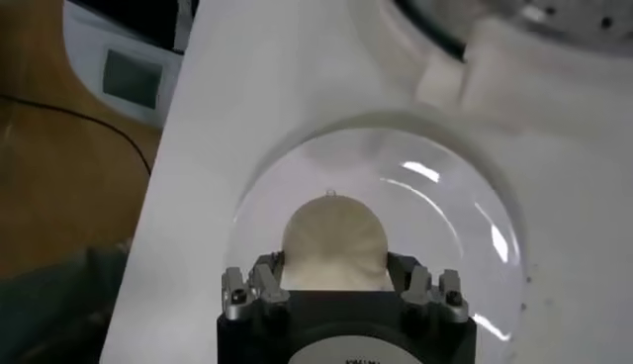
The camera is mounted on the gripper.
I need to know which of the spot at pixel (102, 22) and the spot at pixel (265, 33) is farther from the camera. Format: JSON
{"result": "spot at pixel (102, 22)"}
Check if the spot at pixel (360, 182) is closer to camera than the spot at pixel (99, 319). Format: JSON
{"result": true}
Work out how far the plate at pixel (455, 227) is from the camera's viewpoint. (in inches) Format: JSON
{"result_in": 13.7}
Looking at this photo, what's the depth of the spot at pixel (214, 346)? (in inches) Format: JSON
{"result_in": 15.0}
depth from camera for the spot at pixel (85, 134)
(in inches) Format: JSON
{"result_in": 47.7}
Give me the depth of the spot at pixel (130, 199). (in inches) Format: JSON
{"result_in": 48.2}
